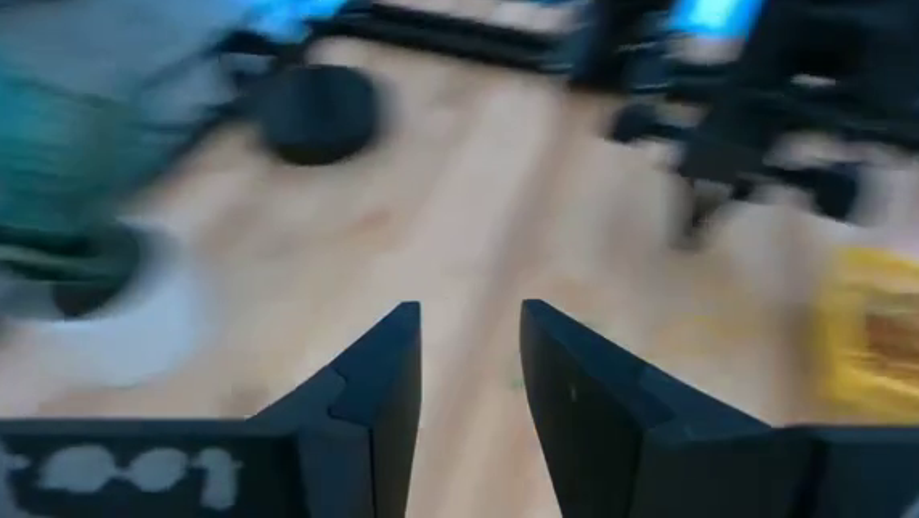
[request] Report the white plant pot at (114, 348)'s offset above or below the gripper's aim line in the gripper's own frame. In mm, please. Just the number. Positive means up.
[reply] -124
[request] lateral delta fingertips to the white plant pot at (114, 348)
In mm, please. Just the number. Positive means right.
[reply] -209
[request] gap between jaw tips and the shallow yellow plastic bin at (879, 295)? In mm, please. Just the number.
[reply] 414
[request] how far till the fingertips are even with the white plant pot at (114, 348)
In mm, please. Just the number.
[reply] 186
